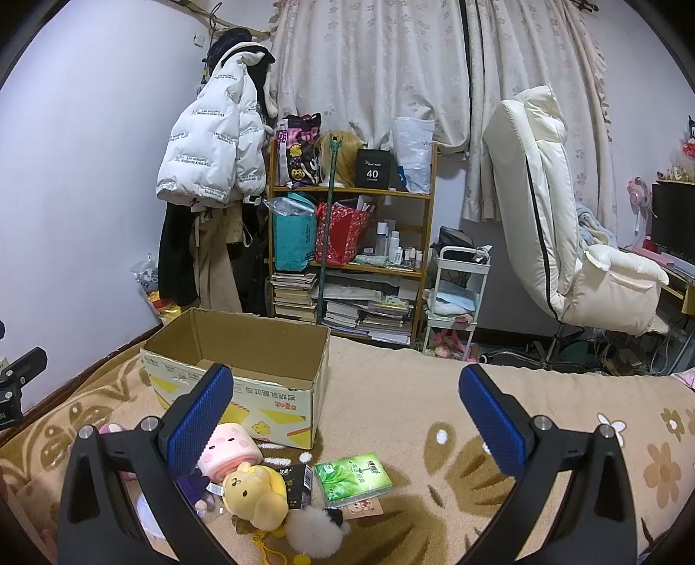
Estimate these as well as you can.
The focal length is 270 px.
the wooden shelf at (384, 271) vs the white puffer jacket at (213, 157), which is further away
Return JSON.

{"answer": "wooden shelf"}

Estimate the camera's range to the spot at (419, 343). I need it in cm. Return JSON.

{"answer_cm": 119}

More than 25cm between the camera and the cardboard box at (243, 370)? Return JSON.

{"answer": true}

Say the depth of the blanket at (413, 413). I need it in cm. Return JSON.

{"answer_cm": 38}

How much farther off is the green tissue pack at (352, 474) than the yellow bear plush at (256, 496), in cm? Return JSON.

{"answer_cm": 7}

In terms of distance to the camera, which is greater: the spot at (408, 422) or the pink-and-cream plush at (228, 450)? Return JSON.

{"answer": "spot at (408, 422)"}

Judge whether the cream recliner chair at (565, 226) lies more than 30cm away from the camera. Return JSON.

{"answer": true}

How much greater is the camera distance to the spot at (356, 104) than to the spot at (184, 389), in cm? Return JSON.

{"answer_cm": 79}

